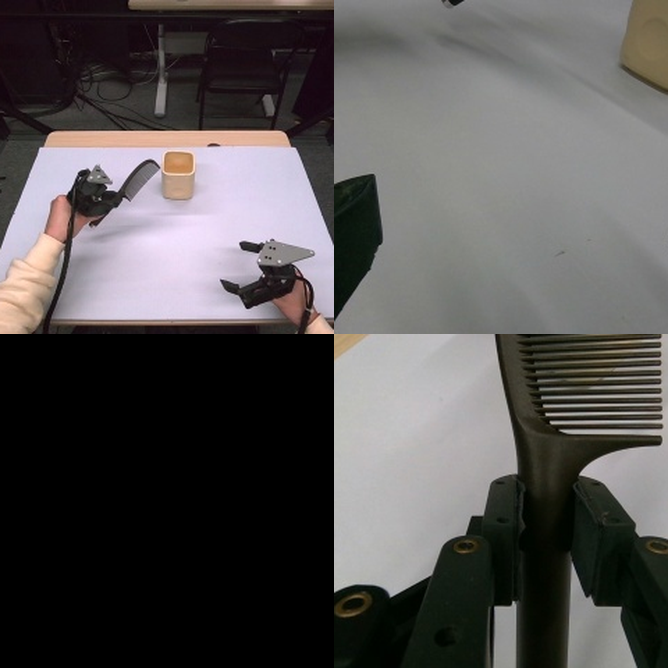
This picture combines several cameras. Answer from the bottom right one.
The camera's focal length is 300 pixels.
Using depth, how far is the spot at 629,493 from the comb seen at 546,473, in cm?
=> 10.6
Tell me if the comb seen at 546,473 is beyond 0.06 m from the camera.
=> yes
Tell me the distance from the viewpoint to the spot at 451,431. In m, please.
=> 0.220
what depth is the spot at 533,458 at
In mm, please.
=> 99
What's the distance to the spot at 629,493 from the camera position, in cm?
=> 18.2
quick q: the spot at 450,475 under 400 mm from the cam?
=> yes
